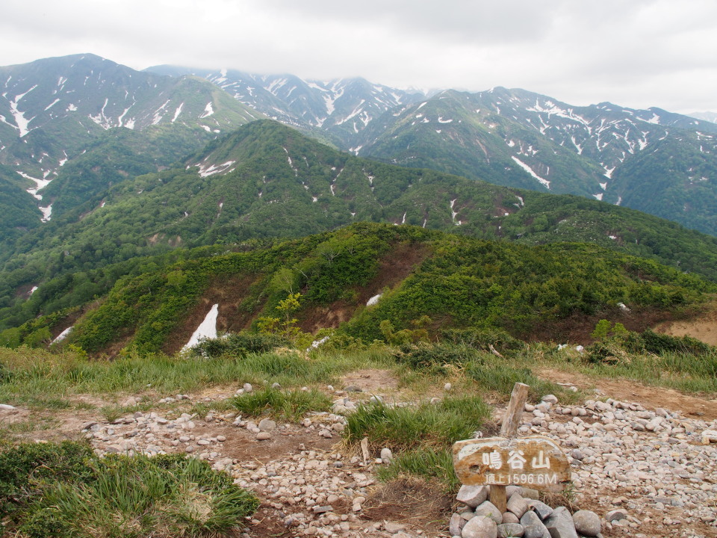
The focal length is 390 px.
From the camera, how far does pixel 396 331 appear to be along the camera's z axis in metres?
29.1

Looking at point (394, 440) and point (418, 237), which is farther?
point (418, 237)

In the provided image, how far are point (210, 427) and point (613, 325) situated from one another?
78.6 feet

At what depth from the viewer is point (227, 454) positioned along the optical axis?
4.83 meters

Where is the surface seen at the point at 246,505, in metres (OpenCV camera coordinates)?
(-1.02, 2.14, 3.50)

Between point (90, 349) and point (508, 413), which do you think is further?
point (90, 349)

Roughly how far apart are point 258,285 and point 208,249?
37165 millimetres

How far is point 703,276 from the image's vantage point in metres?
76.7

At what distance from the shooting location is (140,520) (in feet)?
10.2

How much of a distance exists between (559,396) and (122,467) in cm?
627

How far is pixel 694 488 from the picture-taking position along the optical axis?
3910mm

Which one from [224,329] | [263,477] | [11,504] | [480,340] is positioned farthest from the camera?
[224,329]

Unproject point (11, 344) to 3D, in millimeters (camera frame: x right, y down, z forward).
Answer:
(-42969, 9389, 47875)

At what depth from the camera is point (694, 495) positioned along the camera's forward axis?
3799mm

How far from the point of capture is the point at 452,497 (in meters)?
3.77

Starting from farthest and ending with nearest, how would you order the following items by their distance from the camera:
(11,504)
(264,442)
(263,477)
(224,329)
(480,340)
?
(224,329), (480,340), (264,442), (263,477), (11,504)

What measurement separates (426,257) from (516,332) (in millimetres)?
14446

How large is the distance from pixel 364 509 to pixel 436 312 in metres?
26.8

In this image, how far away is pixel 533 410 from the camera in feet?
19.7

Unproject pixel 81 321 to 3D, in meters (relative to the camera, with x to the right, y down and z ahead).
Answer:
(-33.96, 6.45, 47.31)

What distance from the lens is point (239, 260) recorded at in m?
48.1

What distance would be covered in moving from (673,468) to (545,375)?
12.2ft

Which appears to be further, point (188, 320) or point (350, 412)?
point (188, 320)
